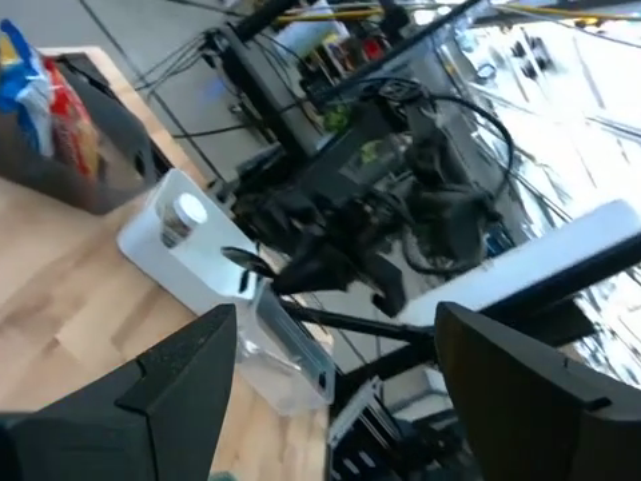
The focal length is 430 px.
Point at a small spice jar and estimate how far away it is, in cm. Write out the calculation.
Position in the image: (183, 215)
Edges: (162, 234), (198, 201)
Span in pixels = √((198 − 162)² + (234 − 201)²) = 49 px
Physical span ≈ 6.3 cm
Distance = focal length × physical span ÷ span in pixels = 430 × 6.3 ÷ 49 = 55.3 cm
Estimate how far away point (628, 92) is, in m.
3.723
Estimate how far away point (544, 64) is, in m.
4.247
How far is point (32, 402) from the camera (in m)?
0.374
